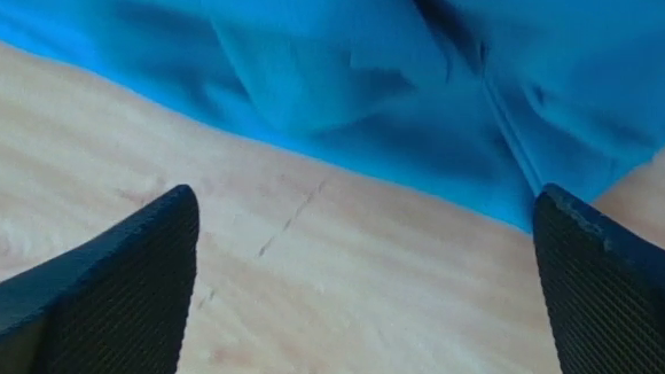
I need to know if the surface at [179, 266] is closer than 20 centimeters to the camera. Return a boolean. True
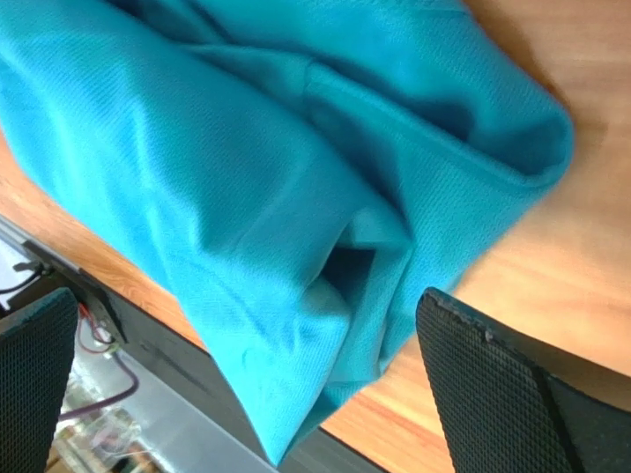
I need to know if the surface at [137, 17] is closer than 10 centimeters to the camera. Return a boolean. False
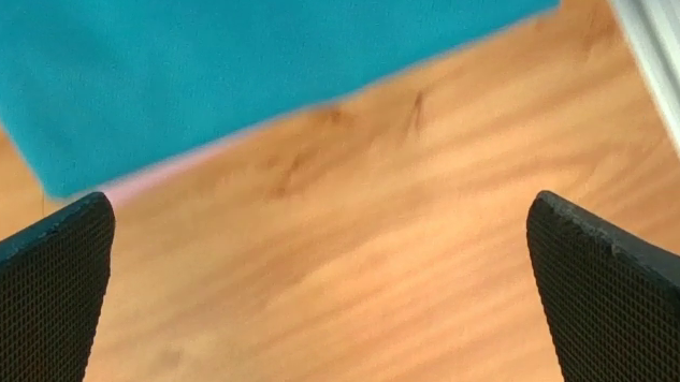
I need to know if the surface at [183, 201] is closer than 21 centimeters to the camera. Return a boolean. False
